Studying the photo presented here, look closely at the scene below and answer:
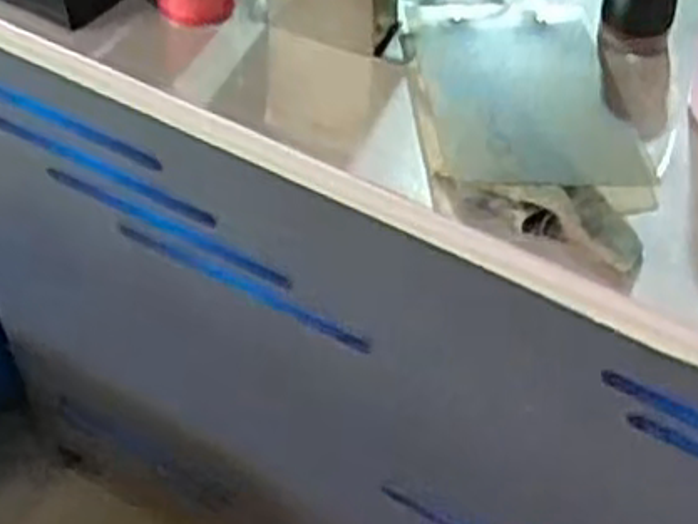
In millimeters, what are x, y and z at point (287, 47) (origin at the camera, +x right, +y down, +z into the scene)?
(-49, -174, 893)

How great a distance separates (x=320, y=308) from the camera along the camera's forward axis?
0.955m

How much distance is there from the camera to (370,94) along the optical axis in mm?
881

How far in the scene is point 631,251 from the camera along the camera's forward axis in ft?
2.502

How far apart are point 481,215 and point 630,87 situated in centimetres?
21.5

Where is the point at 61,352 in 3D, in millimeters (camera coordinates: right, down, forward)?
(-340, 106, 1329)

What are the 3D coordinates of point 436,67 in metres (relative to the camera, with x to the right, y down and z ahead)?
(0.069, -0.152, 0.861)

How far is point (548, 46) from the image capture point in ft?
2.929

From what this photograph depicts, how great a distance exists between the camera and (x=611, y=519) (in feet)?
3.295

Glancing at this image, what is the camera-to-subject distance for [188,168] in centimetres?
91.4

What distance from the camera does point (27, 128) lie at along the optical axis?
102.2 centimetres

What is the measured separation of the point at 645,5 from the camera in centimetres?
86.2

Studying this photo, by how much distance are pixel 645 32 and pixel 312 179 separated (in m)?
0.297

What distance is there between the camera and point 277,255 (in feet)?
3.075

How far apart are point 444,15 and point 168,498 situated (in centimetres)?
75.7
